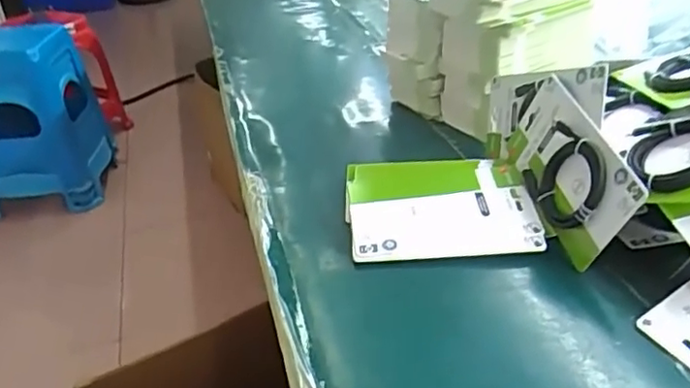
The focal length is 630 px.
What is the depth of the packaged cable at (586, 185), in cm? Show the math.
Edges: (519, 114), (615, 237)
Actual span ≈ 15.0 cm
Span in pixels = √((615 − 519)² + (237 − 114)²) = 156 px
Distance from the camera = focal length × actual span / span in pixels = 630 × 15.0 / 156 = 60.6 cm
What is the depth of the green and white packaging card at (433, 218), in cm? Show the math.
Edges: (344, 214), (534, 204)
Actual span ≈ 20.0 cm
Span in pixels = √((534 − 344)² + (214 − 204)²) = 190 px
Distance from the camera = focal length × actual span / span in pixels = 630 × 20.0 / 190 = 66.3 cm
